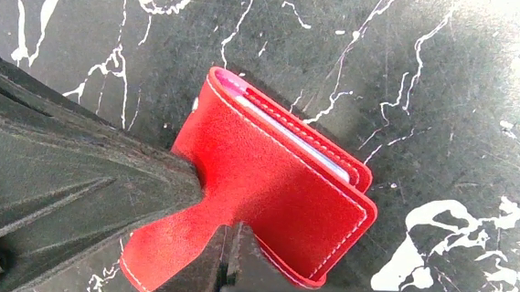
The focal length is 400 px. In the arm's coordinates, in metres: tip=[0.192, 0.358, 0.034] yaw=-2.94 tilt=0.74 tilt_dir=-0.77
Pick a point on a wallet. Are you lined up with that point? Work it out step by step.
Wallet: at (283, 182)
Where the gripper would land if lowered vertically: (257, 215)
Error right in the image ≈ 0.018 m
Error up in the image ≈ 0.021 m
Image right, in the arm's axes = (cos(yaw), sin(yaw)) = (cos(-2.94), sin(-2.94)) = (-0.980, -0.200)
Image up, in the arm's axes = (-sin(yaw), cos(yaw)) = (0.200, -0.980)
Move = error right × image right + error up × image up = 0.018 × (-0.980, -0.200) + 0.021 × (0.200, -0.980) = (-0.013, -0.024) m
Goal = tip + move = (0.192, 0.358) + (-0.013, -0.024) = (0.179, 0.334) m
Length of the move = √((-0.013)² + (-0.024)²) = 0.027 m
Lined up (within 0.02 m)? 0.027 ≥ 0.02, so no
